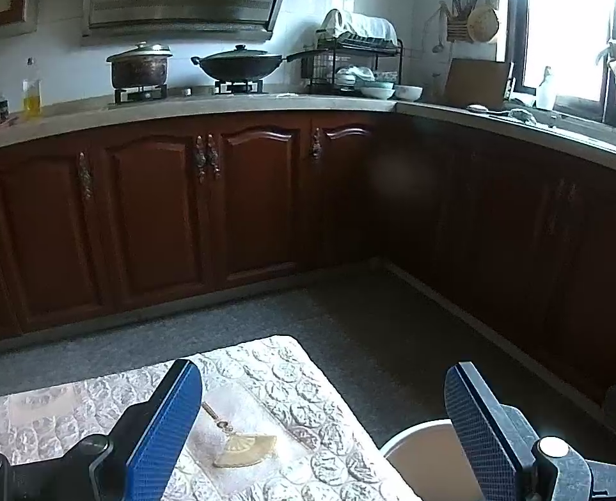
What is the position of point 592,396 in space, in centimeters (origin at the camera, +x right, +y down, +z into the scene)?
(92.2, 46.3, 97.3)

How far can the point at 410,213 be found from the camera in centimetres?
163.2

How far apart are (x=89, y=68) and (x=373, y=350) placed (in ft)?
5.405

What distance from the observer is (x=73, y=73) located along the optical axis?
1362mm

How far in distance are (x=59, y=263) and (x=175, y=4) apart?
1.195 meters

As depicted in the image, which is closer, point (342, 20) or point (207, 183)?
point (207, 183)

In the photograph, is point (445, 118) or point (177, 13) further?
point (177, 13)

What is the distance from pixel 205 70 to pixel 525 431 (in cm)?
166.3

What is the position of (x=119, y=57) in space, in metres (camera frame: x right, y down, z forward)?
(-0.678, -0.698, 1.184)

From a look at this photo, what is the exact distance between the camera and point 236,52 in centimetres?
141.5

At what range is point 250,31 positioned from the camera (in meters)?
1.679

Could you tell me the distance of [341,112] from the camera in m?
1.490

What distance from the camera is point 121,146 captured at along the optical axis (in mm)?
1138

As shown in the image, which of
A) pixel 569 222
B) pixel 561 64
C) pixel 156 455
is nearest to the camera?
pixel 156 455

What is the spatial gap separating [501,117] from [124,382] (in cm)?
131.3

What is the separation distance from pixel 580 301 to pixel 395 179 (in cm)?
93.5

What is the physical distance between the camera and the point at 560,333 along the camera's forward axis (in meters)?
1.080

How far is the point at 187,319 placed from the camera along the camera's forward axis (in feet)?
4.815

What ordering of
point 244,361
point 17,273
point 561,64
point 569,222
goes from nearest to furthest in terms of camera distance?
point 244,361, point 569,222, point 17,273, point 561,64

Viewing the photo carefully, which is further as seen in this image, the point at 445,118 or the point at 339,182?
the point at 339,182

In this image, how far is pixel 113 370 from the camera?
1.157 meters

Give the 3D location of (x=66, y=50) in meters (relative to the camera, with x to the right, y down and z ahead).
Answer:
(-1.042, -0.874, 1.307)

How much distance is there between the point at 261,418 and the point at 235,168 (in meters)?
1.099
